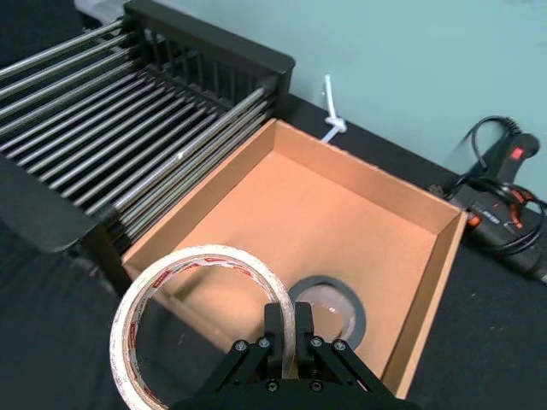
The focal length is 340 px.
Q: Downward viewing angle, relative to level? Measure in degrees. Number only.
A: 51
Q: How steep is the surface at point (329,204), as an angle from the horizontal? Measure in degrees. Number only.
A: 1
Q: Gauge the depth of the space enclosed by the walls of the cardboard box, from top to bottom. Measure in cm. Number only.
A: 3.8
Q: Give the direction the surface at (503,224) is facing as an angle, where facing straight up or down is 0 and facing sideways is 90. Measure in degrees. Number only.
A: 27
